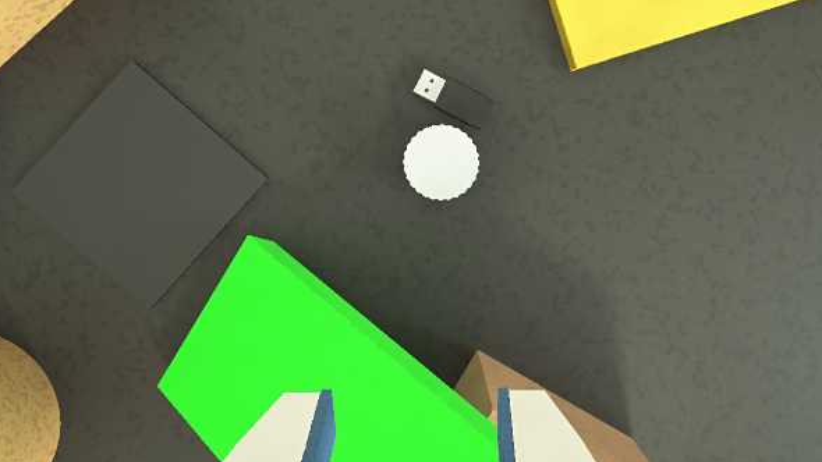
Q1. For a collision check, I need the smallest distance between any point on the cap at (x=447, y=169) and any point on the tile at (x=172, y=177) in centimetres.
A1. 6.6 cm

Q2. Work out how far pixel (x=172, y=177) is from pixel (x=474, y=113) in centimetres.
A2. 14.7 cm

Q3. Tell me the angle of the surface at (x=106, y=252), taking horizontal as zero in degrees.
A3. 0°

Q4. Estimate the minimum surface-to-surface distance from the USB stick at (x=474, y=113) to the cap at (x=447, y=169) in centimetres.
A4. 0.5 cm

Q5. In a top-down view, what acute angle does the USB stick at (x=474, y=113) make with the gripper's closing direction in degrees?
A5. 28°

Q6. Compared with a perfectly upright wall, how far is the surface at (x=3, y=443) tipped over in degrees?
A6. 2°

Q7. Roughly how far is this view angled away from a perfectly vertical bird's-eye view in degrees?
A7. 7°

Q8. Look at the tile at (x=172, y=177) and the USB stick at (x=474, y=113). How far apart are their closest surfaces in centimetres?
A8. 8.1 cm

